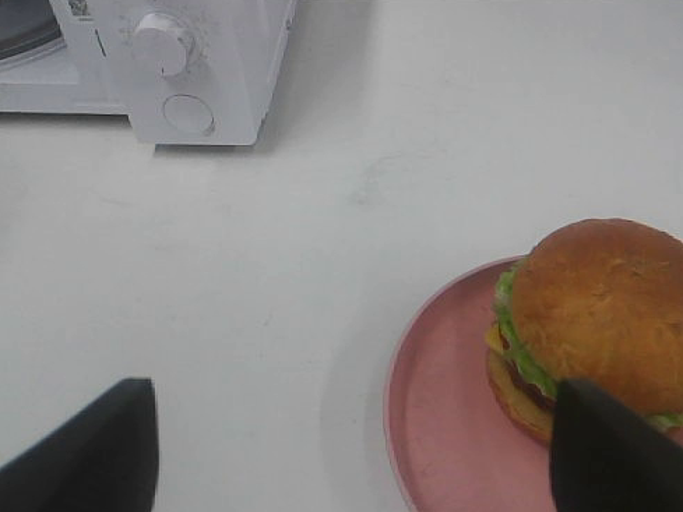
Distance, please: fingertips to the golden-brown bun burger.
Roughly 8.6 in
